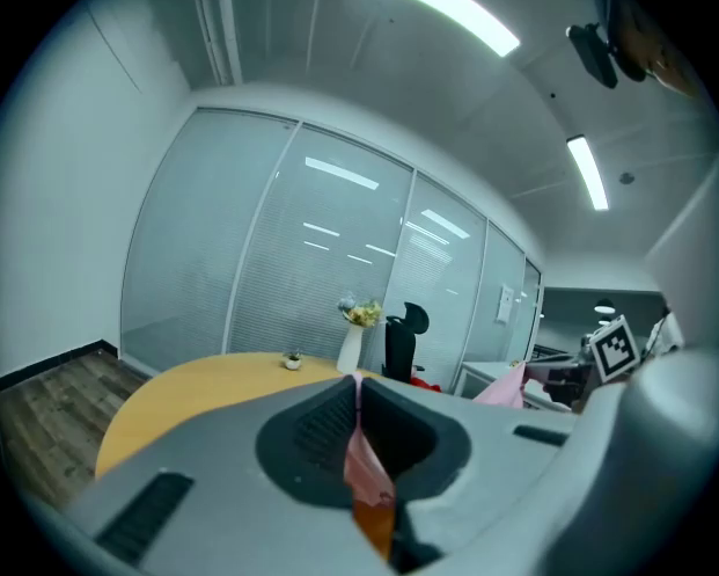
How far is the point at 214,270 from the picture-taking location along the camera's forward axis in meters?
0.976

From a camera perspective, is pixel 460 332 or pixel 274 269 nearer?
pixel 274 269

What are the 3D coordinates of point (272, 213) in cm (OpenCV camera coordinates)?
(-60.0, -51.7, 108.4)

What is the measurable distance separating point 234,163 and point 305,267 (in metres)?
0.970

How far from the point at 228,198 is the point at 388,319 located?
1386 mm

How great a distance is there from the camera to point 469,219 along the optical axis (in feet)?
5.381

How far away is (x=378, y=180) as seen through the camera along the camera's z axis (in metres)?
1.305

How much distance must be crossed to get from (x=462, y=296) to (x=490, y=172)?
1.789 meters

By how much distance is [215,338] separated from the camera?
0.984 meters

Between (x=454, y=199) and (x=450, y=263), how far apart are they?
0.688m

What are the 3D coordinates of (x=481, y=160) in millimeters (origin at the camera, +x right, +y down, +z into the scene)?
(1580, -1667, 1707)

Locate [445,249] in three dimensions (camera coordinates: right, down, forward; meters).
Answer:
(0.805, -0.362, 1.528)

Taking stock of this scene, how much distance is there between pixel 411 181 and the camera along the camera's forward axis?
140.3 centimetres

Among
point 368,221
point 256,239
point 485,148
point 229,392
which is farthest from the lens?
point 485,148

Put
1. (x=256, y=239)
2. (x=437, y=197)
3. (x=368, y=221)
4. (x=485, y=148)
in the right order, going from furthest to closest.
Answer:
(x=485, y=148) → (x=437, y=197) → (x=368, y=221) → (x=256, y=239)

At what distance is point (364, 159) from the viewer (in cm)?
126.3

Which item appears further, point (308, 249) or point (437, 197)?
point (437, 197)

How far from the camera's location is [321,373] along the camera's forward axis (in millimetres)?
681

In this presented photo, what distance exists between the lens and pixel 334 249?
4.014 feet

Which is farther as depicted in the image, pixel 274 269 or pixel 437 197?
pixel 437 197

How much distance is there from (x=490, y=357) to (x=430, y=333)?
114.9 centimetres

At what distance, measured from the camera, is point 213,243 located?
0.965m

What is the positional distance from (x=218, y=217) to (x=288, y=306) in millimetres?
811
